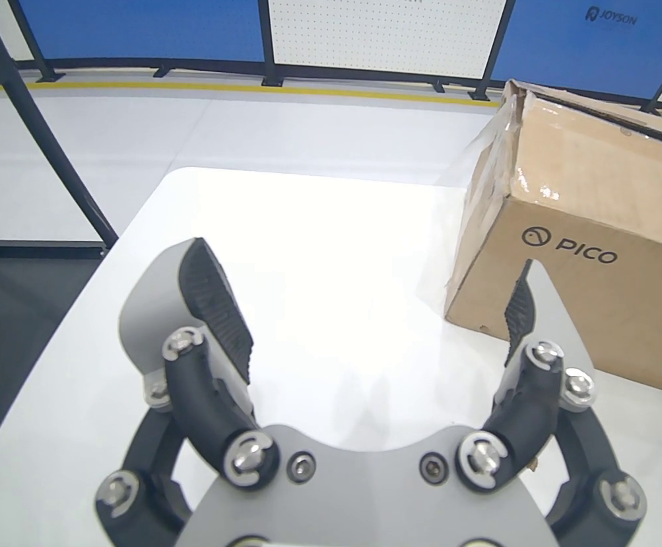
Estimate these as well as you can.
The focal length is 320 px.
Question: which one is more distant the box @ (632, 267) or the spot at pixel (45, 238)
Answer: spot at pixel (45, 238)

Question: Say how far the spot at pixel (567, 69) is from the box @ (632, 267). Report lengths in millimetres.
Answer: 2711

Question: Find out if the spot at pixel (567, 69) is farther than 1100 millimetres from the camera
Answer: yep

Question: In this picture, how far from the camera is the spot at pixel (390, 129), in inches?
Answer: 69

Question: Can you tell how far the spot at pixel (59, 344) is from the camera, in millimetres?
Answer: 311

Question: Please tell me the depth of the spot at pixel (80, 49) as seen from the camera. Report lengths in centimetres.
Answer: 187

